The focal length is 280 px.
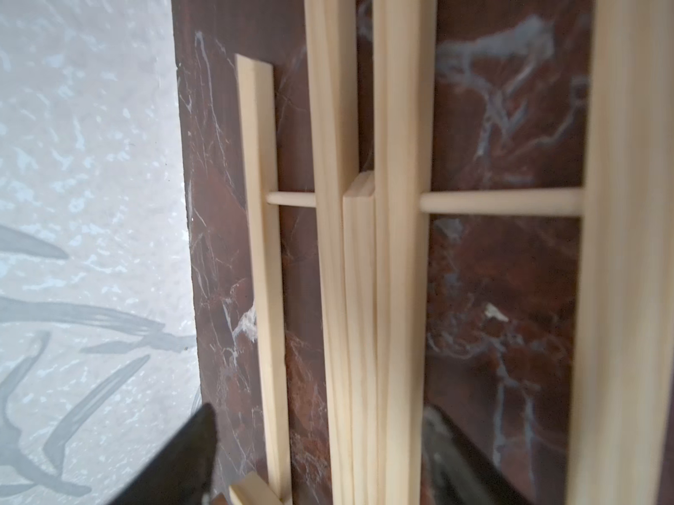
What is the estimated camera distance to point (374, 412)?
124 millimetres

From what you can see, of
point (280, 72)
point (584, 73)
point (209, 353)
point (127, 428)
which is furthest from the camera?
point (127, 428)

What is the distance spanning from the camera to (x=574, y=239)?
7.7 cm

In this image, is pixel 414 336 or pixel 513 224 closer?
pixel 513 224

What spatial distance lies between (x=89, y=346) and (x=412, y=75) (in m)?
0.340

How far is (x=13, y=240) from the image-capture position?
195mm

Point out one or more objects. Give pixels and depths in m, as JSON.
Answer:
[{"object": "thin dowel", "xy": [500, 203], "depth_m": 0.085}]

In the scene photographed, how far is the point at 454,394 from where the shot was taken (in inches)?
4.30

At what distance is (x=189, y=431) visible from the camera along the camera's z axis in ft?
0.268

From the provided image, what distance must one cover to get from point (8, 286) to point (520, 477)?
33.5 centimetres

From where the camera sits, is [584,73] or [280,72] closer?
[584,73]

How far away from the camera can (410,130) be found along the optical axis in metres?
0.091

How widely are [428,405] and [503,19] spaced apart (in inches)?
4.81

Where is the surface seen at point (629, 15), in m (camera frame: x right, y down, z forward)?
(0.058, -0.044, 0.061)

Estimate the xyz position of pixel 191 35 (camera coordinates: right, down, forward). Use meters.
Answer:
(-0.095, -0.132, 0.179)

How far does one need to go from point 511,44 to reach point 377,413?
0.127m

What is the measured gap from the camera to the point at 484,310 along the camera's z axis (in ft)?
0.313

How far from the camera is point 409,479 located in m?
0.121
